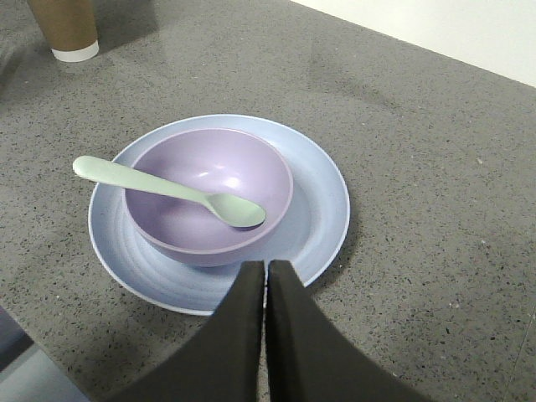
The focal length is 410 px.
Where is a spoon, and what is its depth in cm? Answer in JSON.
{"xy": [239, 213], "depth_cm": 36.6}
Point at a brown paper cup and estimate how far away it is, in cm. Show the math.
Location: (65, 21)
Endpoints: (43, 32), (94, 24)
Size in pixels = √((94 - 43)² + (32 - 24)²) = 52 px
True size ≈ 6.3 cm
Depth = focal length × true size / size in pixels = 410 × 6.3 / 52 = 49.7 cm
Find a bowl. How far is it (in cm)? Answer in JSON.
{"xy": [207, 159], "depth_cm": 39.1}
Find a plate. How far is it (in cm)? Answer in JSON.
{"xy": [307, 239], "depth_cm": 37.1}
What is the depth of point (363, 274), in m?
0.356
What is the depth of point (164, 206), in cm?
37.1
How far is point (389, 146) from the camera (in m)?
0.469
